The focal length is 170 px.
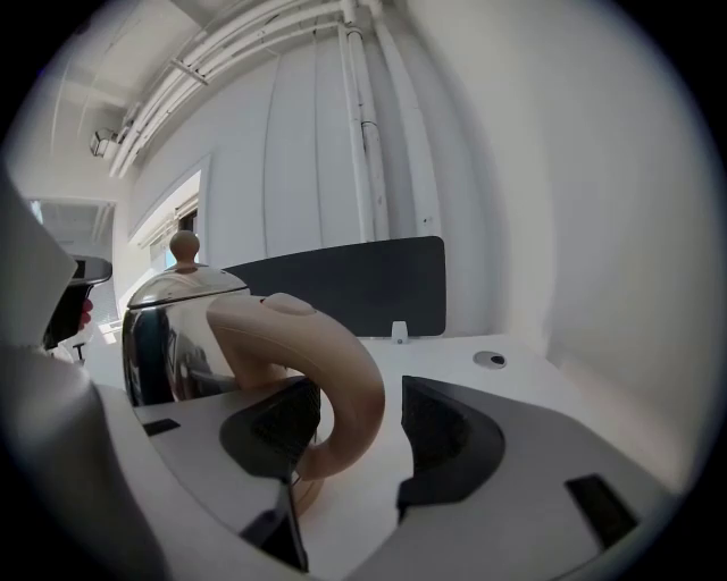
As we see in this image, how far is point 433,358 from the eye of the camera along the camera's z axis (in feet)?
1.115

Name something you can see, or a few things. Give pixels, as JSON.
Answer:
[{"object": "electric kettle", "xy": [169, 336]}]

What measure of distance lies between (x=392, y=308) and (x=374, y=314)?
49 mm

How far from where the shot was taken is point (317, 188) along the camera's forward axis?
678mm

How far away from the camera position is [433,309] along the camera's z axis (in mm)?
391

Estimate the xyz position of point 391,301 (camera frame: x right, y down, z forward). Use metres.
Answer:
(0.072, 0.019, 0.410)

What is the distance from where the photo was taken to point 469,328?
25.88 inches

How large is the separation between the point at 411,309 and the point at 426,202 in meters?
0.390

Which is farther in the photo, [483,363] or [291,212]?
[291,212]

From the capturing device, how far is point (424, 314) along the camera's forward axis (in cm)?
39.8

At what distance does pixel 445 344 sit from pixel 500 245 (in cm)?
44.1

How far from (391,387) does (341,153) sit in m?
0.869

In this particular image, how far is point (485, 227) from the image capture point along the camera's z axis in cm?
58.3

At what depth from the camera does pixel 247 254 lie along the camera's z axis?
31.30 inches

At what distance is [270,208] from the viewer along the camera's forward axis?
733 mm

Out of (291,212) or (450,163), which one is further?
(291,212)

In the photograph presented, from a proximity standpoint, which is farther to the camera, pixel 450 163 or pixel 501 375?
pixel 450 163

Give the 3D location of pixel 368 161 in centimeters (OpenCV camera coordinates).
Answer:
(2.7, -49.2, 54.7)
